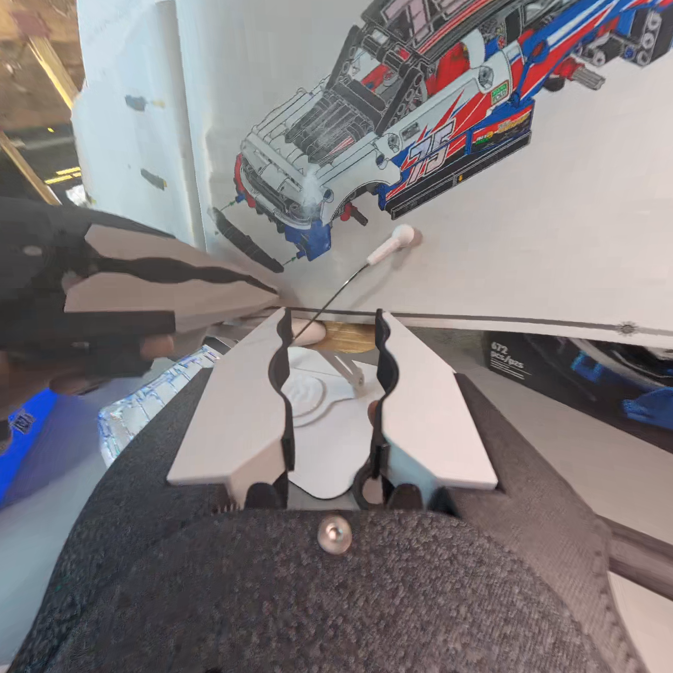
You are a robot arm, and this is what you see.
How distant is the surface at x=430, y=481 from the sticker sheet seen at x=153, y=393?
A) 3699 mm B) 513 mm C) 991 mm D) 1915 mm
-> B
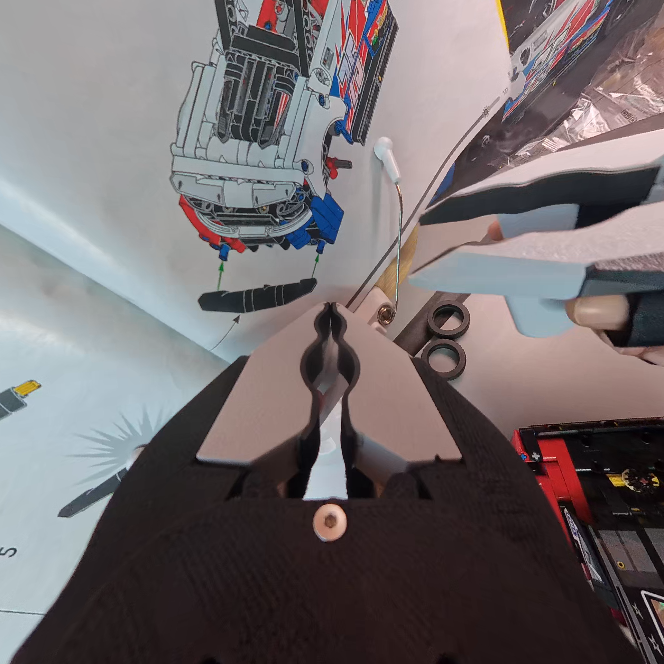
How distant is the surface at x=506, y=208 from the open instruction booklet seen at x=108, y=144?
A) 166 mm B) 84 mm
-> A
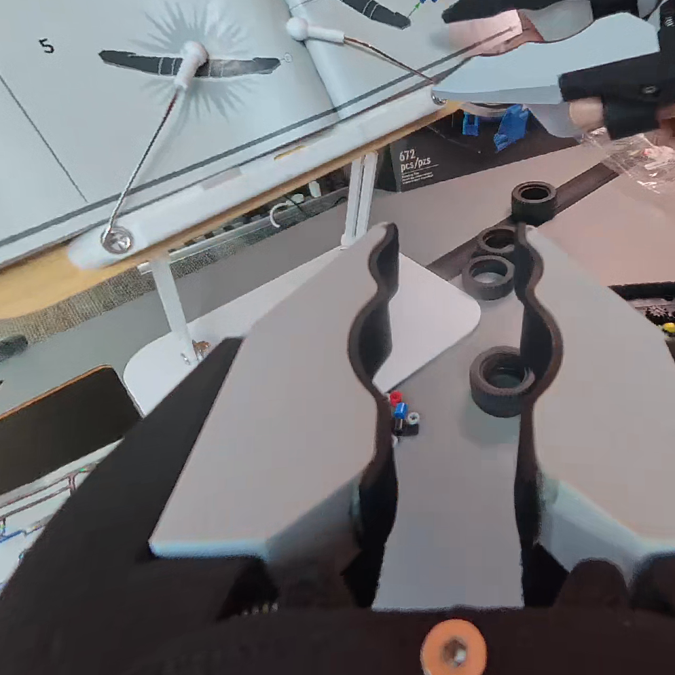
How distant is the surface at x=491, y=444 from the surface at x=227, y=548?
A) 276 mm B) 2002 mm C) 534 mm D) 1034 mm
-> A
